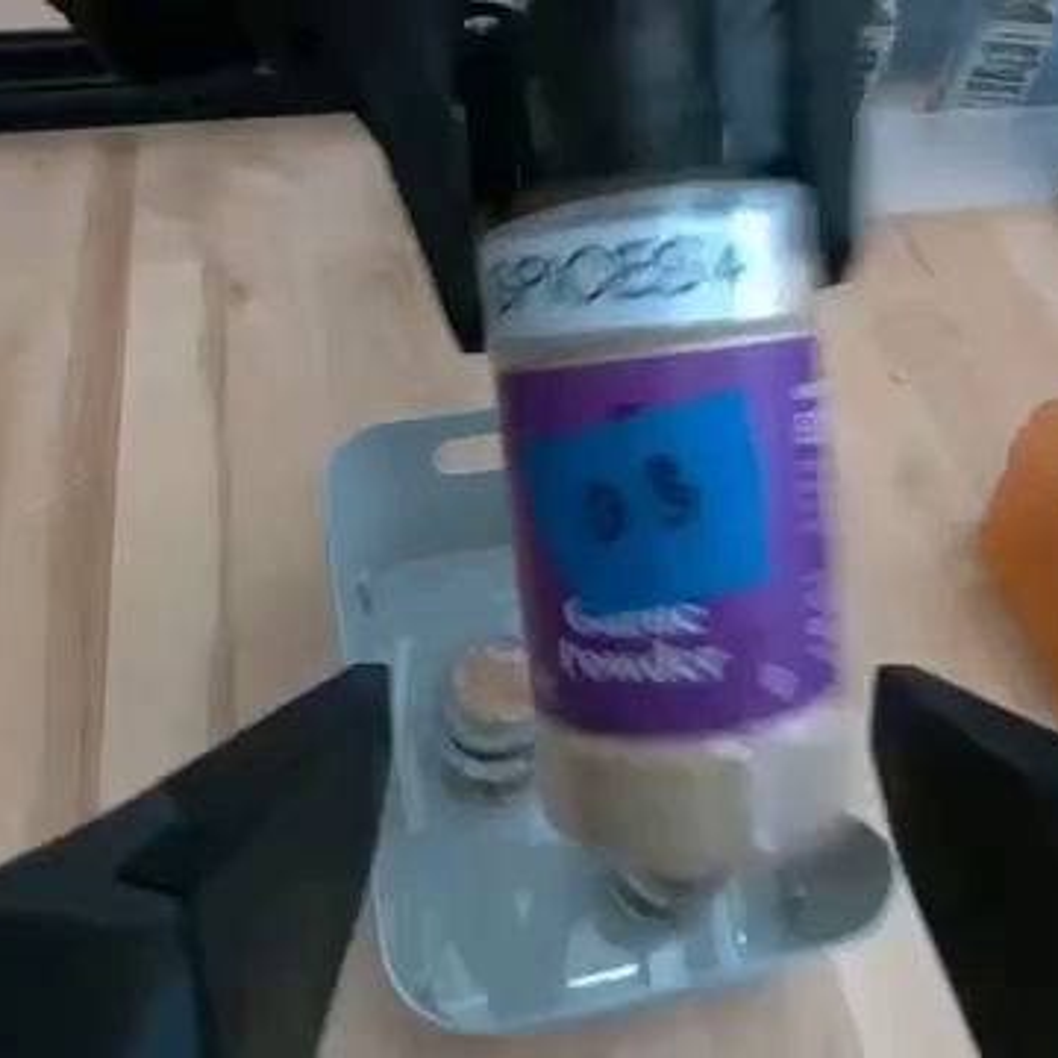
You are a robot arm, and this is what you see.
Q: To pick up the white-lidded jar, how wide is it across?
A: 4.1 cm
Q: Next: overall length of the white-lidded jar.
A: 8.8 cm
